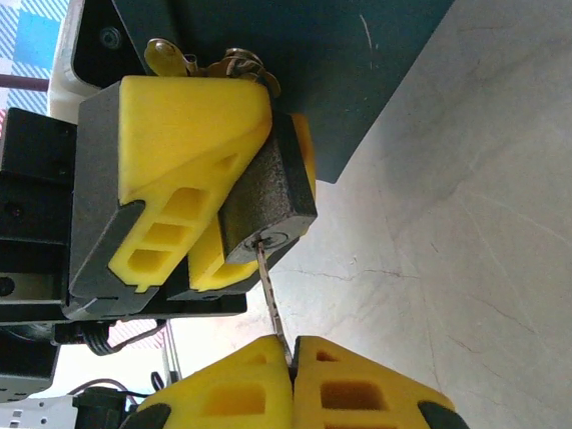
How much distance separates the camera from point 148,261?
4.31 inches

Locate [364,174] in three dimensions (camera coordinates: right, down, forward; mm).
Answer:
(41, -21, 205)

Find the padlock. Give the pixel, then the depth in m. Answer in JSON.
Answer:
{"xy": [270, 212], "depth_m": 0.089}

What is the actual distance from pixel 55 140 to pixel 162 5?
69mm

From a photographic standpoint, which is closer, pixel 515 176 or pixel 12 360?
pixel 515 176

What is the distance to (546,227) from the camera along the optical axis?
0.112 meters

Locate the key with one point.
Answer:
(269,294)

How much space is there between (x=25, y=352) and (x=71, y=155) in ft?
0.467

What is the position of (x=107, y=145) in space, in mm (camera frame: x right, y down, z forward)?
(-44, -17, 97)

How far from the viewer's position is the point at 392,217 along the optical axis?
0.178 metres

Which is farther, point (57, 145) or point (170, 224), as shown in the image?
point (57, 145)

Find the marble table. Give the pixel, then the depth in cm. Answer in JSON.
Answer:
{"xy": [491, 222], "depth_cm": 12.9}

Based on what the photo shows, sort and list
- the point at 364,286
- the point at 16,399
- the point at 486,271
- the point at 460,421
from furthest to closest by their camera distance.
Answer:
1. the point at 16,399
2. the point at 364,286
3. the point at 486,271
4. the point at 460,421

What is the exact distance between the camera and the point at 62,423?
452mm

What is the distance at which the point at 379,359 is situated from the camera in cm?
17.1

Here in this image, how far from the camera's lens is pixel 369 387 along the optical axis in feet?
0.232

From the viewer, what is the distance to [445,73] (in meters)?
0.160

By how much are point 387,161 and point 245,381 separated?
140 millimetres

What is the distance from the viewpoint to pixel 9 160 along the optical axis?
121 mm

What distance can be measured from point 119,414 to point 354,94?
1.772 feet

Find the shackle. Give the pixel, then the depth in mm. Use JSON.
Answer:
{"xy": [242, 65], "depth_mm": 104}
